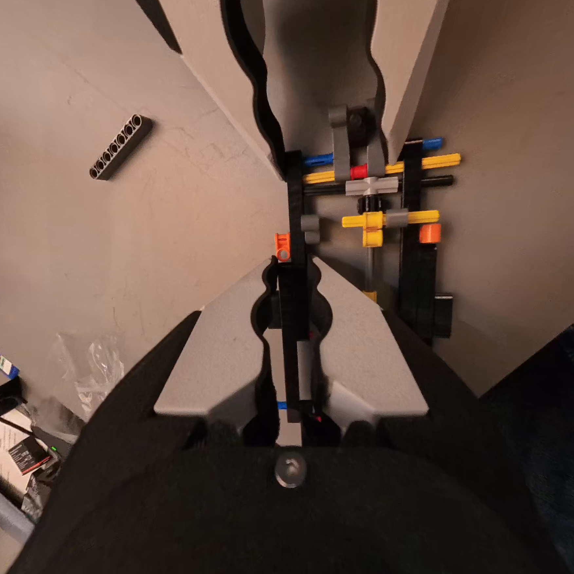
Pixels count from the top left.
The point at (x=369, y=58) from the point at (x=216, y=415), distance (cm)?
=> 11.7 centimetres.
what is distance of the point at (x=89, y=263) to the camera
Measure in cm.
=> 20.9 centimetres.
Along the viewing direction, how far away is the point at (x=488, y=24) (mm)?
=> 104 millimetres.
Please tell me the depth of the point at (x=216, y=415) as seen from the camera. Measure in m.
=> 0.064 metres.
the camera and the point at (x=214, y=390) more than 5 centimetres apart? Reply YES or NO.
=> YES.
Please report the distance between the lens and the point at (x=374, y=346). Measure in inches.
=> 3.1 inches.
